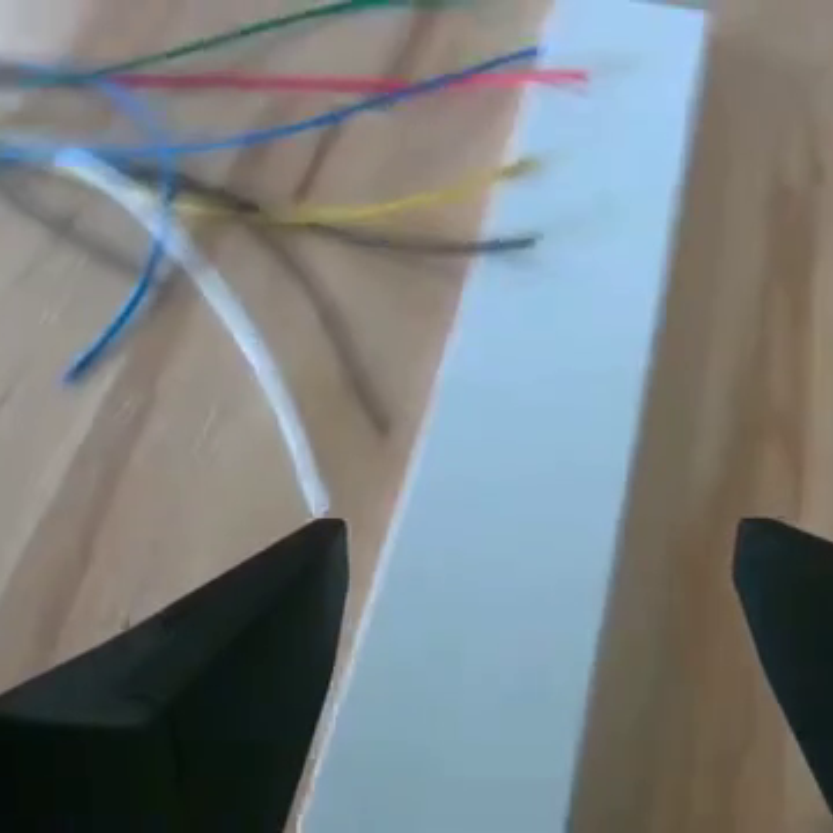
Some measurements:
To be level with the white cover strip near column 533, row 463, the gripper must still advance 72mm.
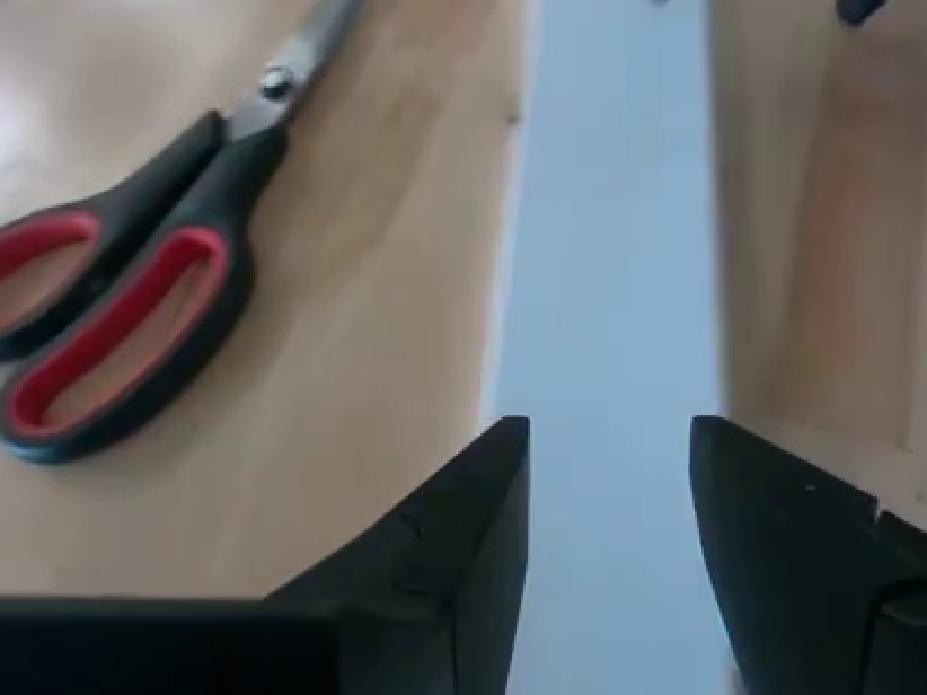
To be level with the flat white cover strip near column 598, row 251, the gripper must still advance 82mm.
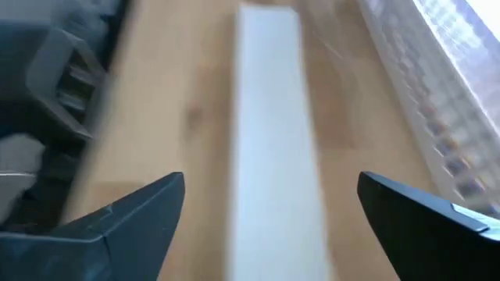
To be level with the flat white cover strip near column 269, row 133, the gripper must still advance 69mm.
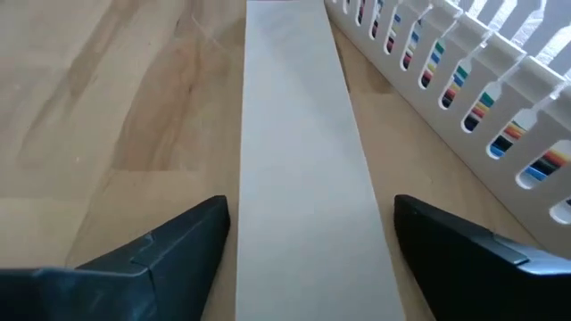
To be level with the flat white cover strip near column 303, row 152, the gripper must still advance 11mm.
